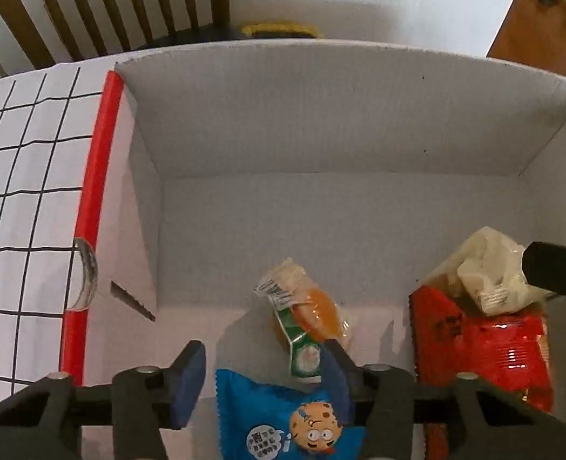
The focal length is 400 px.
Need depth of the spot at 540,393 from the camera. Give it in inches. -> 6.4 inches
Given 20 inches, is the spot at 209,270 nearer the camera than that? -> Yes
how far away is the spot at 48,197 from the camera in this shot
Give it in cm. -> 26.6 centimetres
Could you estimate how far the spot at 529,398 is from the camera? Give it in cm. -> 16.1 centimetres
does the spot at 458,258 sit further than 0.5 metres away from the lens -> No
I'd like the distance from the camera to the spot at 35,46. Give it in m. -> 0.584 metres
